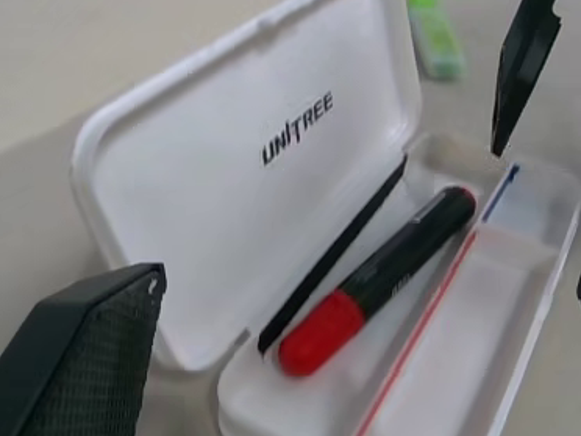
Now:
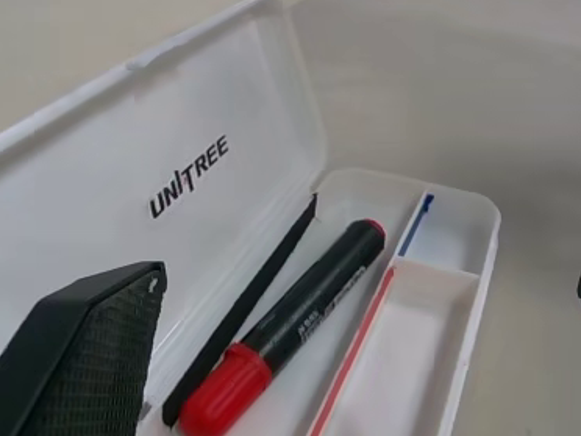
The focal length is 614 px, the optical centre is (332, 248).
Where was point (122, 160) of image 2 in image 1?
[244, 110]
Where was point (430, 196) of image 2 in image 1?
[516, 166]
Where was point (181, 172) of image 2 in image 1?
[291, 124]
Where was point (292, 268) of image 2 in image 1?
[380, 222]
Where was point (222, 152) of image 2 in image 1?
[327, 107]
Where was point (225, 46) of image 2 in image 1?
[340, 5]
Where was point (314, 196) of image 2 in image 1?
[405, 156]
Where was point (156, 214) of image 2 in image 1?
[267, 162]
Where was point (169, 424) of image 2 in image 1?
[263, 351]
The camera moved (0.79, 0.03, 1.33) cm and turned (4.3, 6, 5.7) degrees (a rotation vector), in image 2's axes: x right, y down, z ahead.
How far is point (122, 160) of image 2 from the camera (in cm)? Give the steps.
Same point in image 1: (244, 110)
Lens distortion: small
With the camera's turn undone = (244, 110) rotated by (-4.3, -6, -5.7) degrees = (168, 168)
Parallax in x = 168 - 122 = 46 px
Pixels from centre = 168 - 332 = -164 px
Depth = (focal length * move right - pixels from centre * move ahead) / parallax = (614 * 0.79 - (-164) * 1.33) / 46 = (485.06 - (-218.12)) / 46 = 703.18 / 46 = 15.3 cm
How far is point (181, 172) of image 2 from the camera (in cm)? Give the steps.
Same point in image 1: (291, 124)
Lens distortion: small
With the camera's turn undone = (291, 124) rotated by (-4.3, -6, -5.7) degrees = (217, 178)
Parallax in x = 217 - 181 = 36 px
Pixels from centre = 217 - 332 = -115 px
Depth = (focal length * move right - pixels from centre * move ahead) / parallax = (614 * 0.79 - (-115) * 1.33) / 36 = (485.06 - (-152.95)) / 36 = 638.01 / 36 = 17.7 cm
